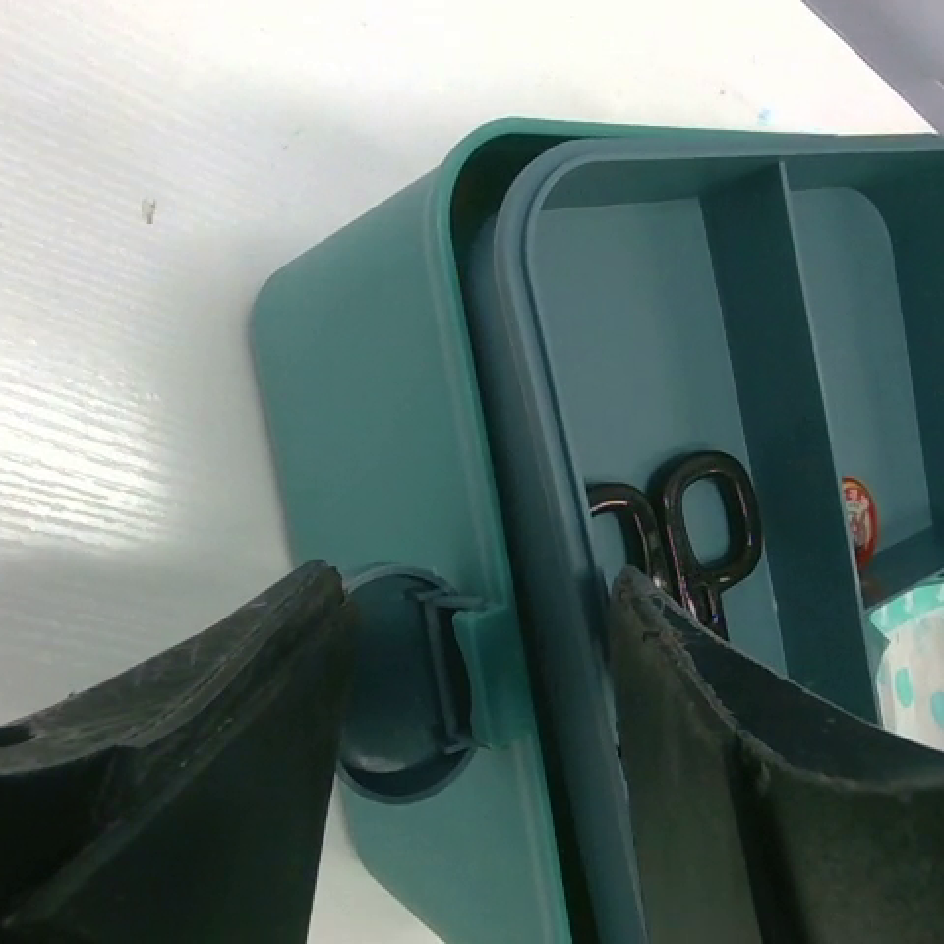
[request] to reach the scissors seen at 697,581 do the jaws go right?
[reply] Yes.
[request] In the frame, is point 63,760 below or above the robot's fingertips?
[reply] Below.
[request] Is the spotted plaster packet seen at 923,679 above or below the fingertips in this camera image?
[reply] Below.
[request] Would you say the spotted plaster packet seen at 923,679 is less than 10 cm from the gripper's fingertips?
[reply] No.
